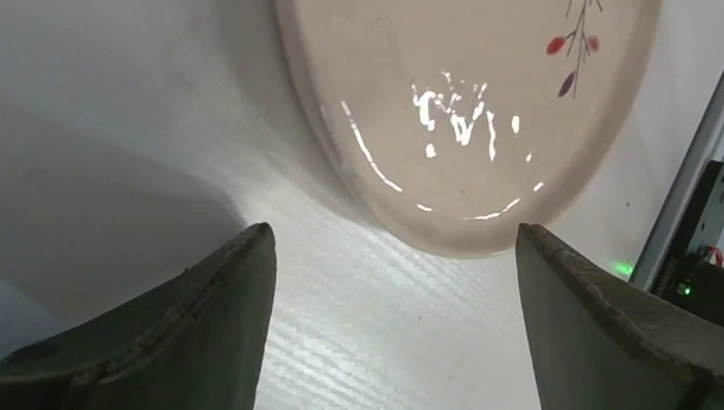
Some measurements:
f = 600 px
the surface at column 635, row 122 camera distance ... 30.7 cm
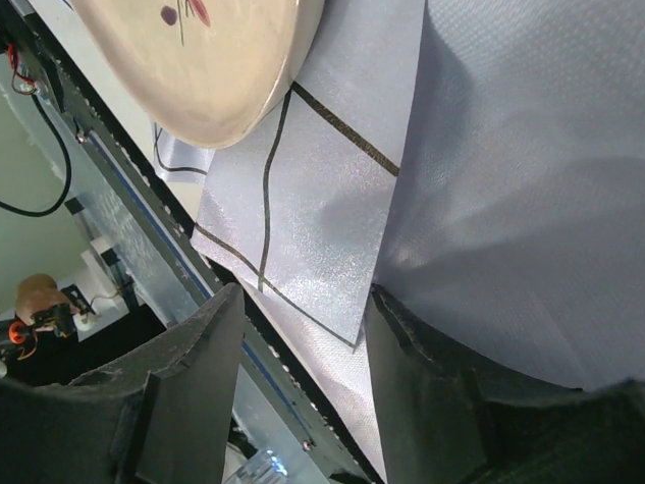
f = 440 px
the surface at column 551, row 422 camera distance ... 4.3 cm
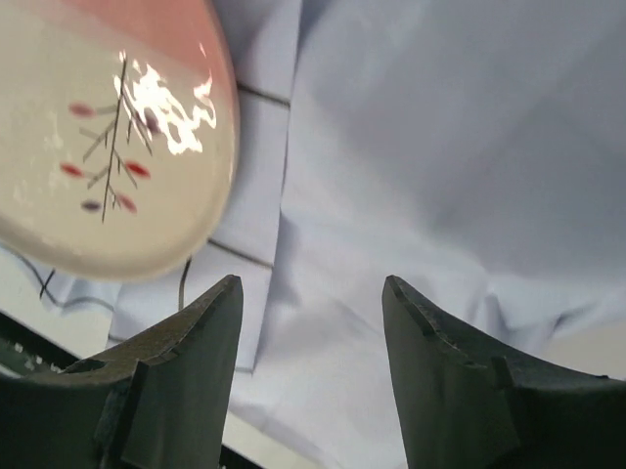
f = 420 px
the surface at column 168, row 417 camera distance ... 7.3 cm
